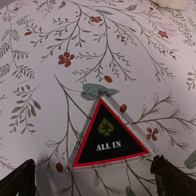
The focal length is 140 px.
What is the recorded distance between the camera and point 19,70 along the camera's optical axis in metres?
0.134

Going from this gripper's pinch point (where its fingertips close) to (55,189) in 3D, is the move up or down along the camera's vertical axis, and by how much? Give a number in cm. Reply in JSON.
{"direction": "down", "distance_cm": 2.1}

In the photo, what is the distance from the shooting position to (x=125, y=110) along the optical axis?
116 mm

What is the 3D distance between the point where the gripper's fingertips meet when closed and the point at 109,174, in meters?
0.013

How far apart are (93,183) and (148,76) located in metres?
0.107

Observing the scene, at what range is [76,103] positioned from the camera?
118 mm

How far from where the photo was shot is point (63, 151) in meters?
0.102

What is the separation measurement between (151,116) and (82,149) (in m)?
0.063

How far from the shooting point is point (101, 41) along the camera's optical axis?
0.481 ft

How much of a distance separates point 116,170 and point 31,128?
78 millimetres

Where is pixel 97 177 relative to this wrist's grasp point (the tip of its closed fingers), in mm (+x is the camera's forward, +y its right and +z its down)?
(1, 2, 9)

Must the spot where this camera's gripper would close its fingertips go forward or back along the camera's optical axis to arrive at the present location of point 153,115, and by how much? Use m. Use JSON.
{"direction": "forward", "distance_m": 0.020}

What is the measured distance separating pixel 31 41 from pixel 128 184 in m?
0.184

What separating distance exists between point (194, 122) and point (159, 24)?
5.31 inches

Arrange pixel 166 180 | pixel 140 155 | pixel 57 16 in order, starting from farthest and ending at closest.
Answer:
pixel 57 16, pixel 140 155, pixel 166 180

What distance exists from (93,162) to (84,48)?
0.112 metres

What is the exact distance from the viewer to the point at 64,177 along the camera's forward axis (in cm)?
9.4

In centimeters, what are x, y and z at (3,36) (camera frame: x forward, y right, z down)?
(16.0, -13.9, -9.2)

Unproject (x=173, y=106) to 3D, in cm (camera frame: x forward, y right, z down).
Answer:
(11.6, 7.0, 0.8)

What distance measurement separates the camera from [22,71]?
13.3 cm

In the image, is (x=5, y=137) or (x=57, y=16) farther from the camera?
(x=57, y=16)

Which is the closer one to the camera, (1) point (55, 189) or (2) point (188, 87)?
(1) point (55, 189)

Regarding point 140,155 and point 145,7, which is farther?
point 145,7

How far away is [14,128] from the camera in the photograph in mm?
109

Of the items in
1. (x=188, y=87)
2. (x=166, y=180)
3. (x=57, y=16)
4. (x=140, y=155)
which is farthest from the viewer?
(x=57, y=16)

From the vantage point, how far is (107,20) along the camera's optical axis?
16.3cm

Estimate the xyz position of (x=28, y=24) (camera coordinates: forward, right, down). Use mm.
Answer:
(166, -100, -107)
